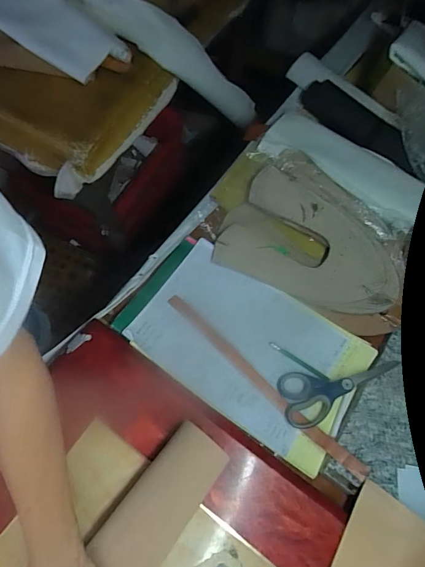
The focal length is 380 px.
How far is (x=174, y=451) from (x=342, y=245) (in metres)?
0.445

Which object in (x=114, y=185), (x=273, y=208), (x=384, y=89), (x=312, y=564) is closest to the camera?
(x=312, y=564)

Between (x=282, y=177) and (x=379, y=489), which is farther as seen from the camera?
(x=282, y=177)

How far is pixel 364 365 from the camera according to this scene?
1.977ft

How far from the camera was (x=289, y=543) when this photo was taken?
0.465m

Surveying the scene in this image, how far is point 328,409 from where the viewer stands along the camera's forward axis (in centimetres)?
56.2

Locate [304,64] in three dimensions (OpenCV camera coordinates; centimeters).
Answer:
(19.6, -46.7, 80.7)

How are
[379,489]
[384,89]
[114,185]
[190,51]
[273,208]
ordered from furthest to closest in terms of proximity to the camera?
[114,185] → [190,51] → [384,89] → [273,208] → [379,489]

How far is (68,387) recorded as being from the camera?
0.512 m

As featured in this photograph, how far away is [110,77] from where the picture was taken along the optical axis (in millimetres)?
845

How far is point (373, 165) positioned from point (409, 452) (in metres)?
0.507

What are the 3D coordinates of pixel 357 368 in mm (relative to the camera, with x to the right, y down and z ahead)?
(231, 135, 602)

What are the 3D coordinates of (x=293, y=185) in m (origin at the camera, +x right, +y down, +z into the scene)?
(0.149, -0.181, 0.699)

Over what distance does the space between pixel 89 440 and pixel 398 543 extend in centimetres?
41.6

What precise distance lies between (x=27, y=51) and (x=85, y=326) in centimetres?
64.5

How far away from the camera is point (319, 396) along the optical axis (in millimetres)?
570

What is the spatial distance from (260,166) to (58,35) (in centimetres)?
50.7

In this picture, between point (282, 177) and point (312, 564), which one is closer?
point (312, 564)

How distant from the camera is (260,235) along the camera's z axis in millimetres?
667

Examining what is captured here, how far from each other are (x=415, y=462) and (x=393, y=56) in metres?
0.703

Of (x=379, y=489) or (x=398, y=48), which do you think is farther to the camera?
(x=398, y=48)

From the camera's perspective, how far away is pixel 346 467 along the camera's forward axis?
1.724 feet

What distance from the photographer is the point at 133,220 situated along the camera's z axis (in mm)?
1315
